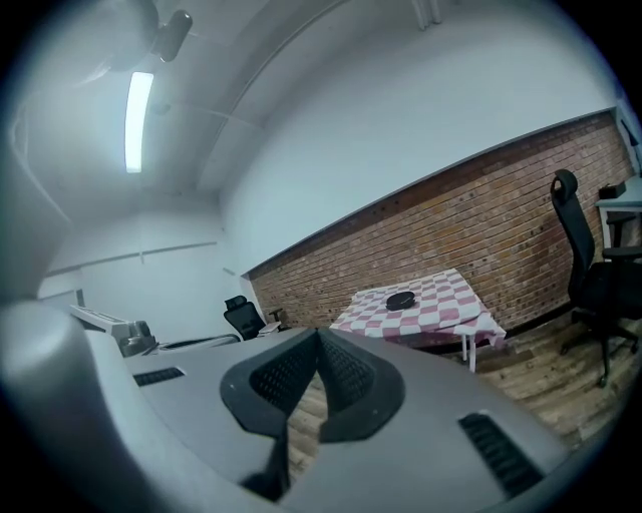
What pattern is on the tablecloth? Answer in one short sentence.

The tablecloth has a pink and white checkered pattern.

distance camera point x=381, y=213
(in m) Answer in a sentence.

Its depth is about 1.16 m.

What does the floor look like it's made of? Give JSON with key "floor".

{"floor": "wood"}

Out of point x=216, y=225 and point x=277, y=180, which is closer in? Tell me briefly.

Going with point x=277, y=180.

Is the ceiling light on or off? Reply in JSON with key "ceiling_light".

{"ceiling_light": "on"}

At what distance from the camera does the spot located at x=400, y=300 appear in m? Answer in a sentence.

I'd estimate 0.77 m.

